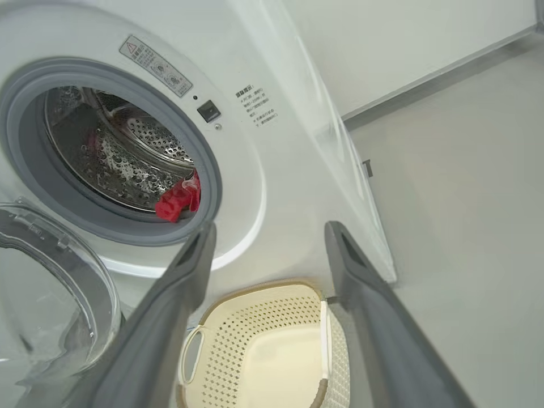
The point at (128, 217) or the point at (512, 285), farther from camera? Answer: That's the point at (128, 217).
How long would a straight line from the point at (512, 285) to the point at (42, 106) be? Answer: Close to 0.805 metres.
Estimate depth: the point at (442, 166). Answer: Its depth is about 0.730 metres.
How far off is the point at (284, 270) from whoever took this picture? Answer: It's about 0.527 metres away.
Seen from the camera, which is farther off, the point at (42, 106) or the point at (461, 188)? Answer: The point at (461, 188) is more distant.
